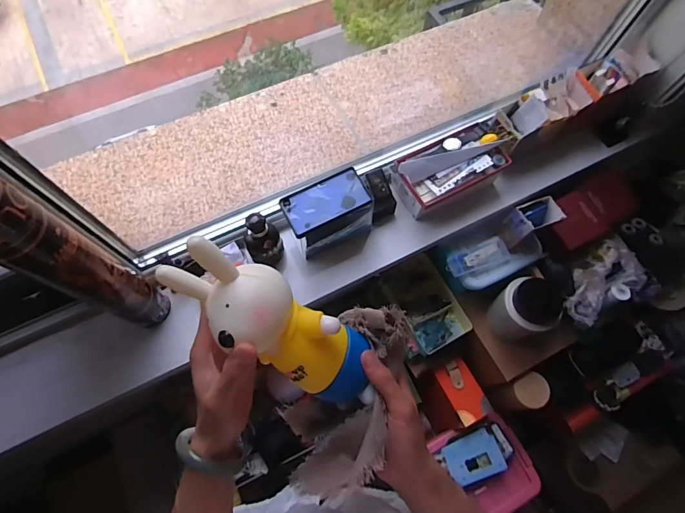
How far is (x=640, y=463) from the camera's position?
912mm

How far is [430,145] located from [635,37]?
0.422 m

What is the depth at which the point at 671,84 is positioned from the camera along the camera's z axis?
0.714 meters

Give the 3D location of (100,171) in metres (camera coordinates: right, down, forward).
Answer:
(-0.469, -0.165, 0.765)

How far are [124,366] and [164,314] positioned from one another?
0.102 metres

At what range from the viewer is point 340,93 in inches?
33.34

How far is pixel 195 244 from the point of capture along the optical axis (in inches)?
11.44

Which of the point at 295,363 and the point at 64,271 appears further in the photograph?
the point at 64,271

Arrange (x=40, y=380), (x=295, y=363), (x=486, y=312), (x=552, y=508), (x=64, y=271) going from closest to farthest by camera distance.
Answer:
(x=295, y=363), (x=64, y=271), (x=40, y=380), (x=486, y=312), (x=552, y=508)

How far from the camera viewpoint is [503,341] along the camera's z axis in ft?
2.726

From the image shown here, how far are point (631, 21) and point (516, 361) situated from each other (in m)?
0.671

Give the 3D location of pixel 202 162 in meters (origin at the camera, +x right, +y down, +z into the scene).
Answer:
(-0.275, -0.184, 0.772)

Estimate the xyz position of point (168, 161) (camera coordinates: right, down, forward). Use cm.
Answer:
(-34.1, -18.7, 77.3)

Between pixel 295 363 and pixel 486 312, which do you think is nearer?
pixel 295 363

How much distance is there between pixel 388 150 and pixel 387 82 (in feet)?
0.717

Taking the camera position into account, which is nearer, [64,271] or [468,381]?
[64,271]

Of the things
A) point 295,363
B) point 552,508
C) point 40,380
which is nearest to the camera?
point 295,363

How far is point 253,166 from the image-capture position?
76.7 cm

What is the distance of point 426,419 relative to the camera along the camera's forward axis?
1.020 m

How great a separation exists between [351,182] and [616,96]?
553 millimetres

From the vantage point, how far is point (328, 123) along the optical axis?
2.663ft

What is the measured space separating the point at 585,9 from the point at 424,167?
52.1 cm

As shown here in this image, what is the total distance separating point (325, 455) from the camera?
1.204ft
